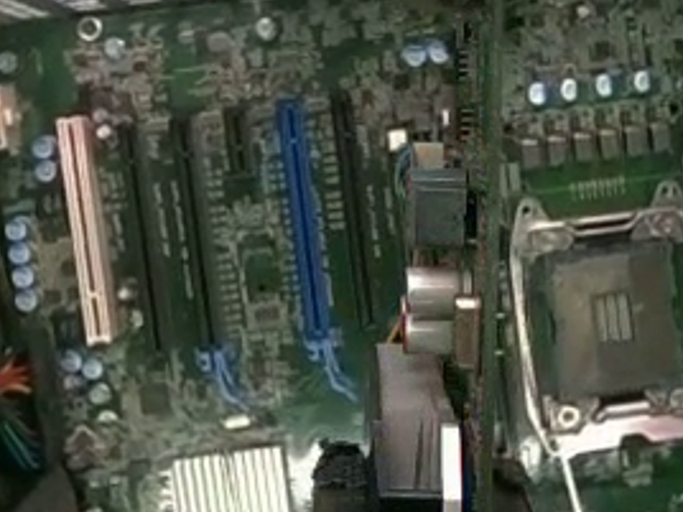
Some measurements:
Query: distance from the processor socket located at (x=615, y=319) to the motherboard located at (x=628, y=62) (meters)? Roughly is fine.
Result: Roughly 0.10 m.
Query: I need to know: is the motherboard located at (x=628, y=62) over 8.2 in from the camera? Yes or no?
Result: Yes.
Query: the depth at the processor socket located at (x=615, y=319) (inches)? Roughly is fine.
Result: Roughly 16 in.
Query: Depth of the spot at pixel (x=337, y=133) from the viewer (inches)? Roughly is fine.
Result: Roughly 15 in.
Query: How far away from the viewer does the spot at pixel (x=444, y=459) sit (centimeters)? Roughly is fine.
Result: Roughly 13 cm.
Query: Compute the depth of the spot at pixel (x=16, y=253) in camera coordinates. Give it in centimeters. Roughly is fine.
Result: Roughly 39 cm.
